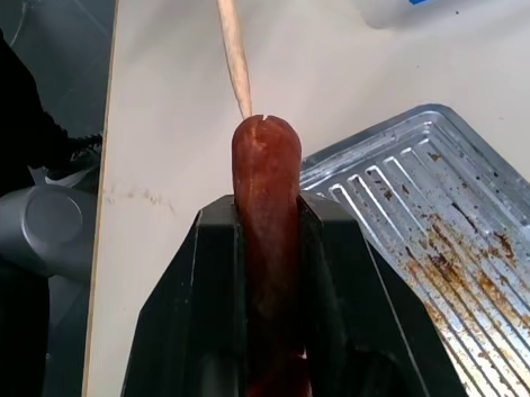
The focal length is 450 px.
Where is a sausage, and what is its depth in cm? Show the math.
Location: (266, 144)
Opposite edges: (266, 117), (267, 371)
Apparent size = sqrt((267 - 266)**2 + (371 - 117)**2) = 254 px
True size ~ 4.8 cm
Depth = focal length * true size / apparent size = 450 * 4.8 / 254 = 8.5 cm
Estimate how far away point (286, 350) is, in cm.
7.9
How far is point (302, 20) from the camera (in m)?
0.351
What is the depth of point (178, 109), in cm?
31.4
